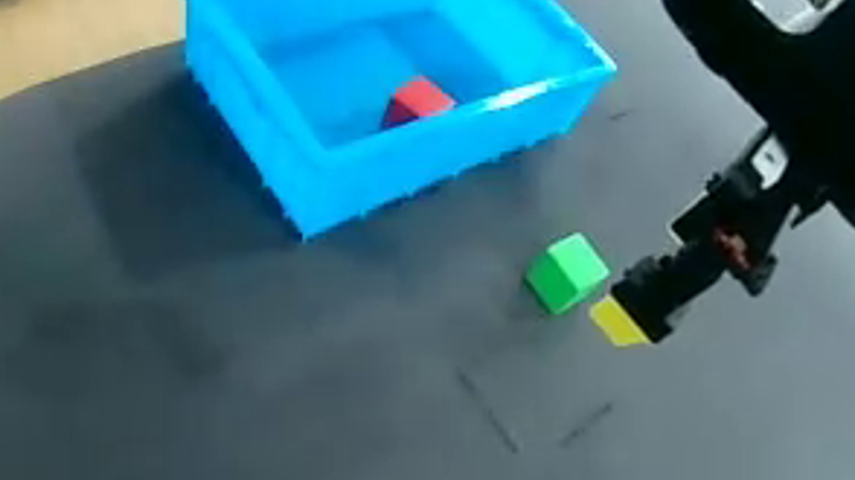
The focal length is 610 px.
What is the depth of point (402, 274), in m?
0.326
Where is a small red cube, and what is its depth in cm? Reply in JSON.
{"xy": [417, 100], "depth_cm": 34.4}
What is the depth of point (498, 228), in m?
0.361
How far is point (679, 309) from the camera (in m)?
0.214
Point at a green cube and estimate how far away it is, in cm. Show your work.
Location: (565, 272)
Edges: (536, 295), (594, 251)
Size in the image = √((594 − 536)² + (295 − 251)²) = 73 px
True size ≈ 4.1 cm
Depth = focal length × true size / size in the image = 610 × 4.1 / 73 = 34.3 cm
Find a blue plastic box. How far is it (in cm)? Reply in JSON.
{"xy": [309, 39], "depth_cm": 38.2}
